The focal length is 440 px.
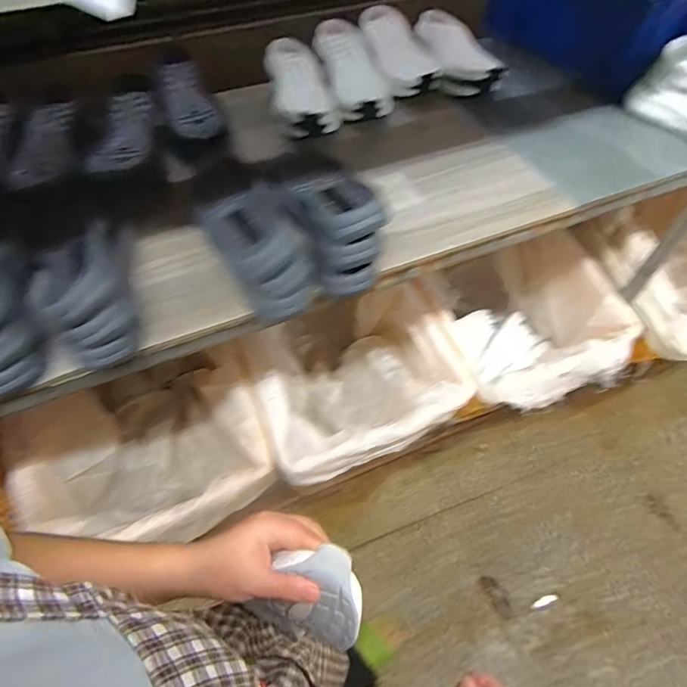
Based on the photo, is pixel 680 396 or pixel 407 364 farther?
pixel 680 396

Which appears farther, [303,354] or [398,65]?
[303,354]

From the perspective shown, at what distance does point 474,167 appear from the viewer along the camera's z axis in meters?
0.78

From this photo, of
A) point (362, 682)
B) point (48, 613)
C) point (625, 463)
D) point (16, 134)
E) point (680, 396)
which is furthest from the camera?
point (680, 396)

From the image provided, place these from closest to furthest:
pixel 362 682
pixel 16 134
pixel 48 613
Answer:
1. pixel 48 613
2. pixel 16 134
3. pixel 362 682

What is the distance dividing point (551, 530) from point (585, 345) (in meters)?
0.61

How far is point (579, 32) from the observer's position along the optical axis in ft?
2.92

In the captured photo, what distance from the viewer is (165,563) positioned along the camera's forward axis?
0.37 metres

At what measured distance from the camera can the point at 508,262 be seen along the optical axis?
149.1cm

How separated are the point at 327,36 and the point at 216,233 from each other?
2.044ft

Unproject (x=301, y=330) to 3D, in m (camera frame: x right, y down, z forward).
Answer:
(-0.140, -0.044, 1.474)

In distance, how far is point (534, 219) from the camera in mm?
695

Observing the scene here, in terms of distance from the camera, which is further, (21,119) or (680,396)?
(680,396)

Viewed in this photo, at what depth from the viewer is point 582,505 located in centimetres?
136.3

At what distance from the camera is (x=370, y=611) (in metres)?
1.19

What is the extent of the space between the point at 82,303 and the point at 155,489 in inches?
32.74

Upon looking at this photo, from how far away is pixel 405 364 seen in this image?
1143 mm

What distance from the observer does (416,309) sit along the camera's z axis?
1090 millimetres

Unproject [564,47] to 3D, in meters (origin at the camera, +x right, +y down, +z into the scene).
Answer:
(0.458, -0.614, 0.914)

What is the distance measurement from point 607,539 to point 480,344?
2.226 ft

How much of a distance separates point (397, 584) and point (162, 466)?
2.411 ft

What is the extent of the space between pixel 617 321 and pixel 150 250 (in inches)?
43.49

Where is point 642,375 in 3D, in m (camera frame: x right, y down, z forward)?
(0.834, 0.090, 1.230)
